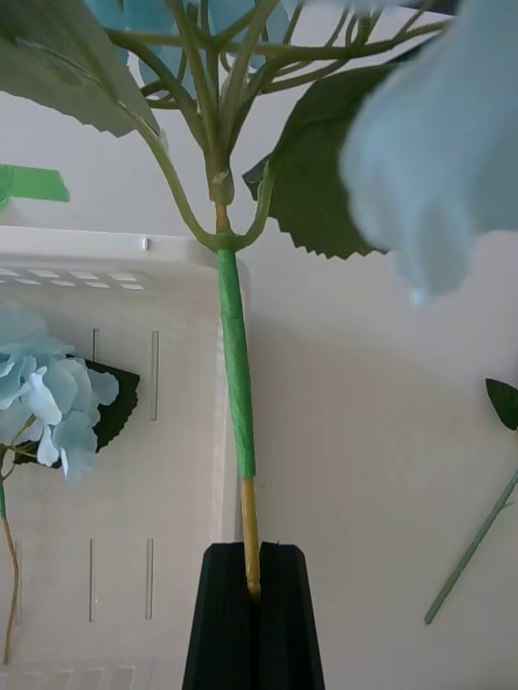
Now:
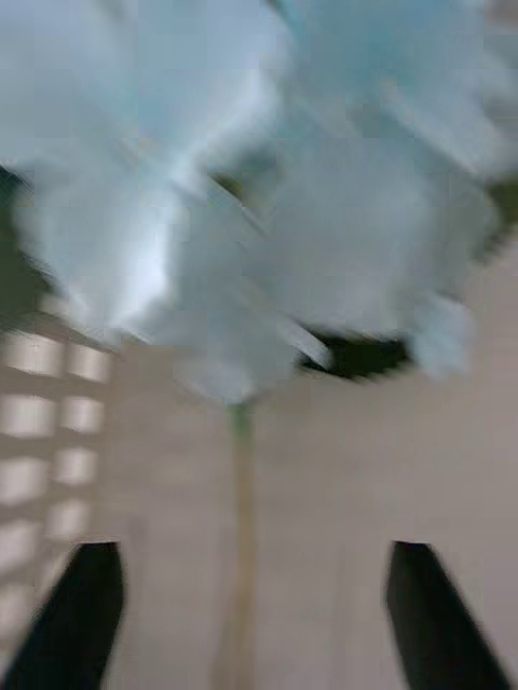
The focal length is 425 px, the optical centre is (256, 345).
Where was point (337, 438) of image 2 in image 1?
[81, 482]
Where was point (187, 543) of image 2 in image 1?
out of view
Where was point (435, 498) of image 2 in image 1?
[142, 511]
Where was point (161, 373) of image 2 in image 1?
out of view
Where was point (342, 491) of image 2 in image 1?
[86, 512]
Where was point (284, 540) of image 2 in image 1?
[52, 543]
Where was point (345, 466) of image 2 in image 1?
[87, 498]
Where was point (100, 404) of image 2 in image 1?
out of view
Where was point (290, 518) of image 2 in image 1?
[55, 530]
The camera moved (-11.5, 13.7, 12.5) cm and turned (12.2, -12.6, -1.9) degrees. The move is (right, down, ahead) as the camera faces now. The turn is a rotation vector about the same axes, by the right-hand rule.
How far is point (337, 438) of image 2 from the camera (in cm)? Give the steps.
Same point in image 1: (81, 482)
Lens distortion: small
Corrected for the turn = (81, 482) rotated by (-12.2, 12.6, 1.9) degrees = (166, 573)
Parallax in x = 166 - 337 = -171 px
Pixels from centre = 166 - 256 = -90 px
Depth = (focal length * move right - pixels from centre * move ahead) / parallax = (425 * (-11.5) - (-90) * 12.5) / (-171) = (-4887.5 - (-1125)) / (-171) = -3762.5 / (-171) = 22.0 cm
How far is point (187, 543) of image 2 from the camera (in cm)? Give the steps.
Same point in image 1: out of view, so can't triangulate
Depth ~ 21.7 cm
